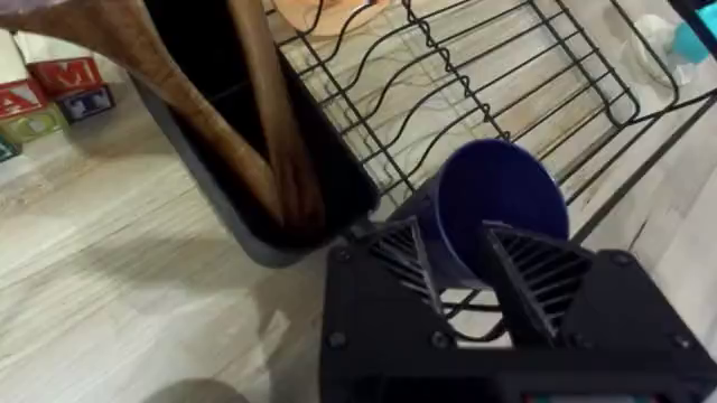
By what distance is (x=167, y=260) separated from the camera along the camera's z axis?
0.255 meters

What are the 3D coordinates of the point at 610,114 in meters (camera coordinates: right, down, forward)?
(0.273, -0.098, 0.438)

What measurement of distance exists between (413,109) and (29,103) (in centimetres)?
24.7

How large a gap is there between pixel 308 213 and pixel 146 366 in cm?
13.2

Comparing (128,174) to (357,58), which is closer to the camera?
(128,174)

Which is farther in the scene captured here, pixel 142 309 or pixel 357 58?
pixel 357 58

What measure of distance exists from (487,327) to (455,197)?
122 mm

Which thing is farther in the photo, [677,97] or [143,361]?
[677,97]

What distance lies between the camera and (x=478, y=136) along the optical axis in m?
0.371

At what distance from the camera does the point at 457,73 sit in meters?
0.364

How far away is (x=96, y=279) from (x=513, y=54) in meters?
0.415

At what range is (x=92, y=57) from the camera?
225mm

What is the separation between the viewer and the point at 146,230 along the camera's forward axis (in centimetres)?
25.6

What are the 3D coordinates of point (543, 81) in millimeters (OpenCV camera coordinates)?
(196, -129, 423)

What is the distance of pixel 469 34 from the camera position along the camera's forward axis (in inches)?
16.06

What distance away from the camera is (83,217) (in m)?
0.247

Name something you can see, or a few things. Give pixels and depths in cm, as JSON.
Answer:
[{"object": "dark navy cup", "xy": [492, 213], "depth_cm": 24.7}, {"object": "black utensil holder", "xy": [238, 108], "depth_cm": 18.5}]

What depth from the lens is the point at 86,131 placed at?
26.3 cm
